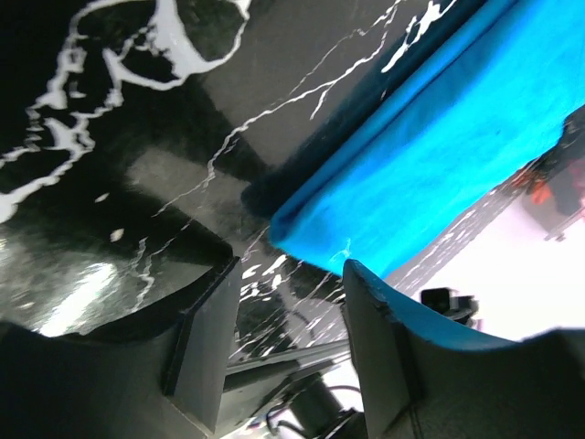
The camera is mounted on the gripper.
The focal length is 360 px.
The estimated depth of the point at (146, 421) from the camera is 7 cm.
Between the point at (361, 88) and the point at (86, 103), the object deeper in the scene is the point at (361, 88).
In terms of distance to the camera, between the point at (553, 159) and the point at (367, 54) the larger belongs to the point at (553, 159).
